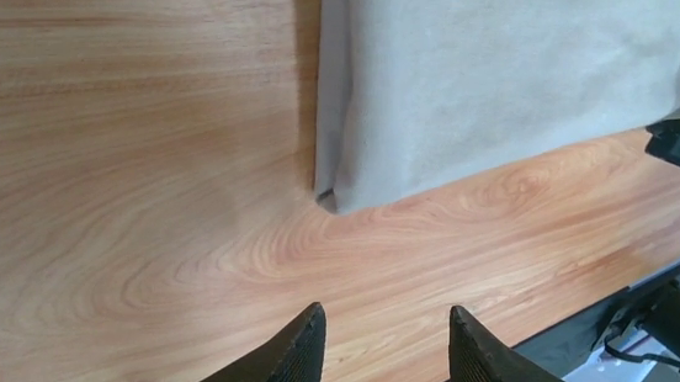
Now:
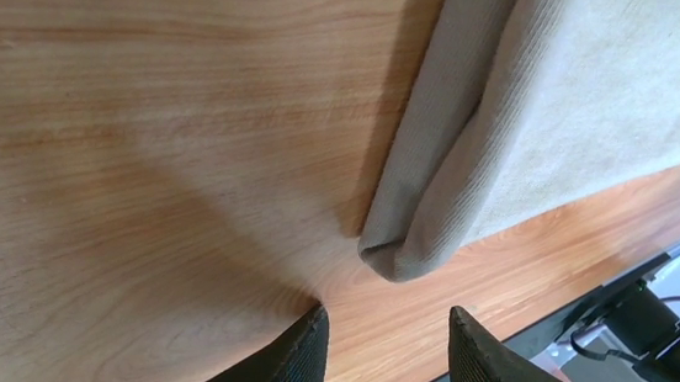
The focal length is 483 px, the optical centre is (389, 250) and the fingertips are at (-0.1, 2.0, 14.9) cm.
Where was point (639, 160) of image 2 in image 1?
[560, 118]
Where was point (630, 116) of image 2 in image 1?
[531, 77]
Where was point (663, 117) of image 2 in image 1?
[570, 78]
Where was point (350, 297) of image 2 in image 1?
[327, 252]
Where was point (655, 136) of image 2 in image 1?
[569, 95]
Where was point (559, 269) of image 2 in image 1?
[557, 256]
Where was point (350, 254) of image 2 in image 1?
[312, 205]
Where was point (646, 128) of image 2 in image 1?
[555, 89]
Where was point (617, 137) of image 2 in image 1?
[526, 96]
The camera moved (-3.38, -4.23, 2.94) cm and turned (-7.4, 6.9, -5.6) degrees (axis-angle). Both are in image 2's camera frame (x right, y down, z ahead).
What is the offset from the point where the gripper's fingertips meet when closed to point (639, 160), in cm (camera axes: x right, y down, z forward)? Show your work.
Same point in image 1: (560, 118)
Lens distortion: small
With the camera's turn undone = (560, 118) rotated by (7.4, -6.9, 5.6) degrees = (518, 69)
Parallax in x = 518 - 639 = -121 px
Pixels from centre = 518 - 389 = 129 px
Depth = (focal length · move right - pixels from centre · move ahead) / parallax = (483 · (-3.38) - 129 · 2.94) / (-121) = (-1632.54 - 379.26) / (-121) = -2011.8 / (-121) = 16.6 cm
Right of the camera = (x - centre x) · depth / focal length = (639 - 389) · 16.6 / 483 = 8.6 cm
Down from the camera = (y - centre y) · depth / focal length = (160 - 250) · 16.6 / 483 = -3.1 cm
Offset = (right, down, depth) - fingertips = (8.6, -3.1, 16.6) - (-0.1, 2.0, 14.9) = (8.7, -5.1, 1.7) cm
Would closing now pinch that exact spot? no
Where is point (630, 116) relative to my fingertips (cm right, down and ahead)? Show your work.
Same point in image 1: (531, 77)
Lens distortion: small
With the camera's turn undone = (531, 77) rotated by (7.4, -6.9, 5.6) degrees = (495, 22)
Parallax in x = 495 - 630 = -135 px
Pixels from centre = 495 - 389 = 106 px
Depth = (focal length · move right - pixels from centre · move ahead) / parallax = (483 · (-3.38) - 106 · 2.94) / (-135) = (-1632.54 - 311.64) / (-135) = -1944.18 / (-135) = 14.4 cm
Right of the camera = (x - centre x) · depth / focal length = (630 - 389) · 14.4 / 483 = 7.2 cm
Down from the camera = (y - centre y) · depth / focal length = (116 - 250) · 14.4 / 483 = -4.0 cm
Offset = (right, down, depth) - fingertips = (7.2, -4.0, 14.4) - (-0.1, 2.0, 14.9) = (7.3, -6.0, -0.5) cm
Would closing now pinch that exact spot? no
